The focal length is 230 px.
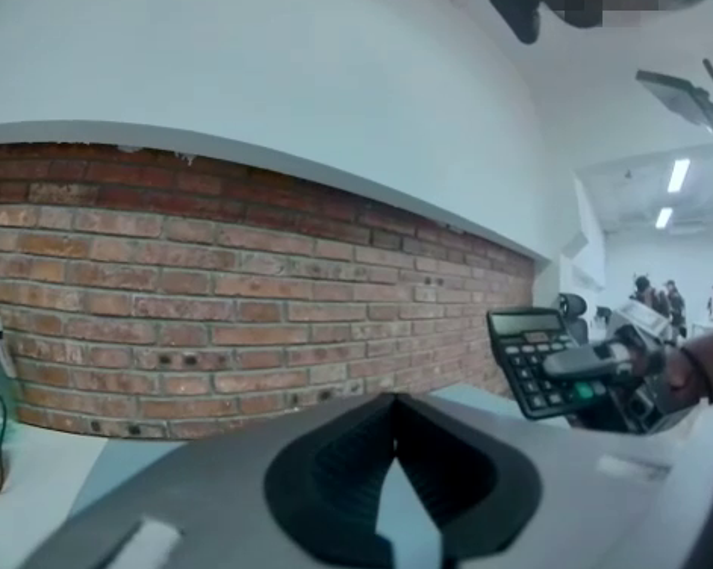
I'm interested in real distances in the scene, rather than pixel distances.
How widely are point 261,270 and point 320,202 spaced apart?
240 millimetres

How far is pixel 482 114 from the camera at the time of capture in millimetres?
811

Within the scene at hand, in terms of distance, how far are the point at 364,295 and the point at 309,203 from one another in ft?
0.99

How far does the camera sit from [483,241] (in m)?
0.99

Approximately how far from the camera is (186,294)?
0.47 metres

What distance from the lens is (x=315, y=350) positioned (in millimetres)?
606

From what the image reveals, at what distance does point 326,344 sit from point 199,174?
530mm

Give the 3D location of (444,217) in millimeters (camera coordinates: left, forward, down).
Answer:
(-294, 723, -233)

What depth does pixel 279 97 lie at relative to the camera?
41.7 centimetres

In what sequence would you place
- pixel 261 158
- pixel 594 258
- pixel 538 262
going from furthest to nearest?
pixel 594 258 > pixel 538 262 > pixel 261 158

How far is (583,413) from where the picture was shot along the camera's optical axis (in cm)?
15.6

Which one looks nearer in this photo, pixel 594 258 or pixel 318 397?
pixel 318 397

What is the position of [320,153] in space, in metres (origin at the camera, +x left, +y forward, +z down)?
(0.086, 0.467, -0.286)

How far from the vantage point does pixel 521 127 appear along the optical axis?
3.484ft

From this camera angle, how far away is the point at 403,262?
2.465ft

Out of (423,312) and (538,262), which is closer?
(423,312)

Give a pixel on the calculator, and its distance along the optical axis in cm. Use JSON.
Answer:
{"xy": [529, 373], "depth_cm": 19.0}

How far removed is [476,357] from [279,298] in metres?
0.91
